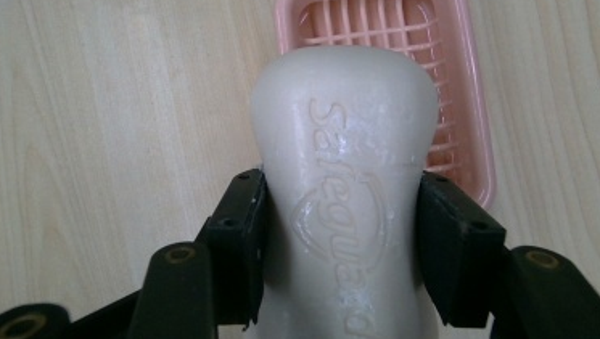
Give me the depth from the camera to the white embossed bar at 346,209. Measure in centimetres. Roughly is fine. 7 centimetres
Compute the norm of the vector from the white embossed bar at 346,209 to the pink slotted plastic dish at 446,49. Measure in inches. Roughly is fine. 5 inches
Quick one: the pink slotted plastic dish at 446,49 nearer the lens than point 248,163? yes
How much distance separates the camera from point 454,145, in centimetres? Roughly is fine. 16 centimetres
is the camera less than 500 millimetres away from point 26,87 yes
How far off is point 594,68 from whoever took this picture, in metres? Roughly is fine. 0.18 metres
